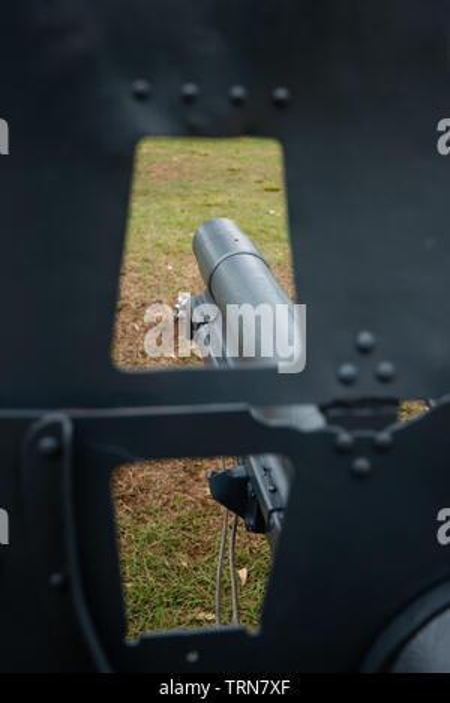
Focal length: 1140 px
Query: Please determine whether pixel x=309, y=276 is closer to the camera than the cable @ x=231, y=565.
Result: yes
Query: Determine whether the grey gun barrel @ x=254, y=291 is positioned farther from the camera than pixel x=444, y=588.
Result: yes
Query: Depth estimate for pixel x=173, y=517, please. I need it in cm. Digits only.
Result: 213.5
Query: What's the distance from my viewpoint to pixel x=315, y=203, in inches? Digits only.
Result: 48.8
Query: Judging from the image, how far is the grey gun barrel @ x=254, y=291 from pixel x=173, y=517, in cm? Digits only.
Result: 51.7
